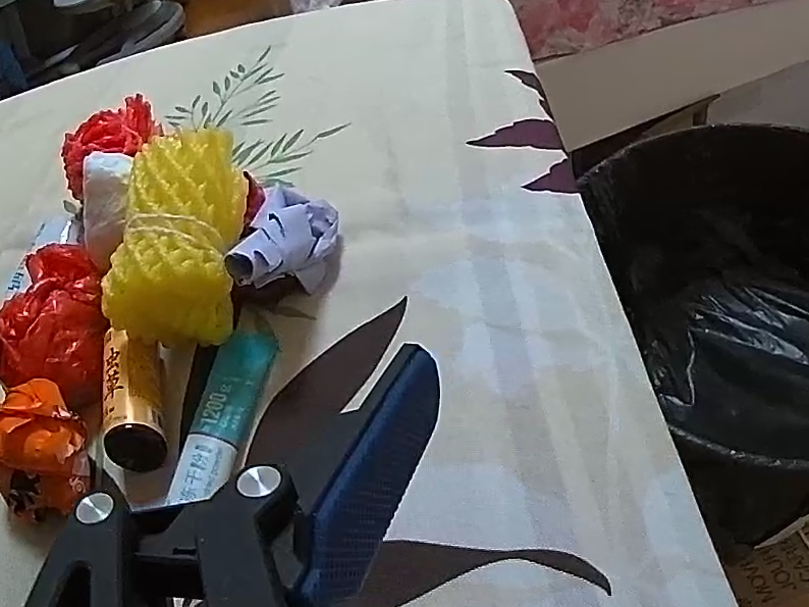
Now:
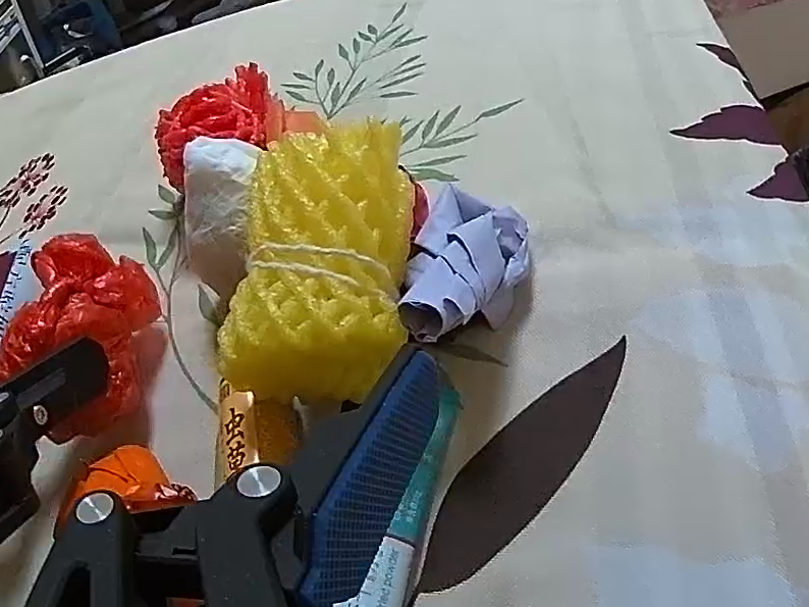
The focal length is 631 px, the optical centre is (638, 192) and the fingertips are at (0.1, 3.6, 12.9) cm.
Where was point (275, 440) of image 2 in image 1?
[142, 368]
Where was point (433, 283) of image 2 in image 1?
[250, 242]
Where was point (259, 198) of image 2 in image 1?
[134, 184]
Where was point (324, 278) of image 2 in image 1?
[173, 235]
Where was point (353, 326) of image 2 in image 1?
[189, 268]
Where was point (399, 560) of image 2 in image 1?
[224, 456]
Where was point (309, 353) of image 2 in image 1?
[161, 289]
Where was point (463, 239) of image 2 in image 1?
[279, 217]
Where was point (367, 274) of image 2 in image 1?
[203, 234]
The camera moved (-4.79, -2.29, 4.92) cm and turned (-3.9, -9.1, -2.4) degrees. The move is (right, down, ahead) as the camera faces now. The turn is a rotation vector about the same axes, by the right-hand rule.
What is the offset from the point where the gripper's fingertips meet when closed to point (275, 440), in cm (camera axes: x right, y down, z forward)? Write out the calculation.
Same point in image 1: (142, 368)
Lens distortion: large, but it has little effect on this depth
Without the rotation = (142, 368) rotated by (3.9, 9.1, 2.4) degrees = (288, 291)
Parallax in y = 291 - 440 = -149 px
Pixels from centre = 291 - 192 = 99 px
Depth = (focal length * move down - pixels from centre * move ahead) / parallax = (631 * (-2.29) - 99 * 4.92) / (-149) = (-1444.99 - 487.08) / (-149) = -1932.07 / (-149) = 13.0 cm
Right of the camera ≈ -9.1 cm
Down from the camera ≈ 6.2 cm
Offset = (right, down, depth) - fingertips = (-9.1, 6.2, 13.0) - (0.1, 3.6, 12.9) = (-9.2, 2.6, 0.1) cm
Would the fingertips close on that exact spot? no
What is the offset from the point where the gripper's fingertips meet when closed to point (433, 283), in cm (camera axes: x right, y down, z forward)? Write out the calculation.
Same point in image 1: (250, 242)
Lens distortion: large, but it has little effect on this depth
Without the rotation = (250, 242) rotated by (3.9, 9.1, 2.4) degrees = (377, 184)
Parallax in y = 184 - 283 = -99 px
Pixels from centre = 184 - 192 = -8 px
Depth = (focal length * move down - pixels from centre * move ahead) / parallax = (631 * (-2.29) - (-8) * 4.92) / (-99) = (-1444.99 - (-39.36)) / (-99) = -1405.63 / (-99) = 14.2 cm
Right of the camera ≈ -4.8 cm
Down from the camera ≈ 2.1 cm
Offset = (right, down, depth) - fingertips = (-4.8, 2.1, 14.2) - (0.1, 3.6, 12.9) = (-4.9, -1.5, 1.3) cm
Would the fingertips close on that exact spot? no
